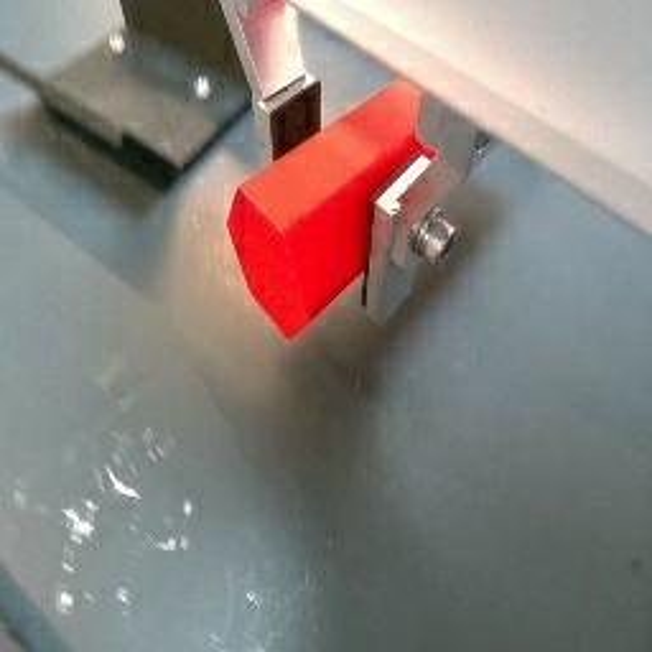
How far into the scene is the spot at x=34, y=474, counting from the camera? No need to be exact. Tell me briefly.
Looks like 14 centimetres.

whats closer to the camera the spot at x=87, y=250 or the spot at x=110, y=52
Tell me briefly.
Going with the spot at x=87, y=250.

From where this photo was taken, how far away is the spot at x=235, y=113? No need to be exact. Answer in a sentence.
The camera is 24 centimetres from the spot at x=235, y=113.

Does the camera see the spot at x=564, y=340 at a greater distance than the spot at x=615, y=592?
yes

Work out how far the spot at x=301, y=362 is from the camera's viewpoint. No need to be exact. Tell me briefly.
About 17 centimetres from the camera.

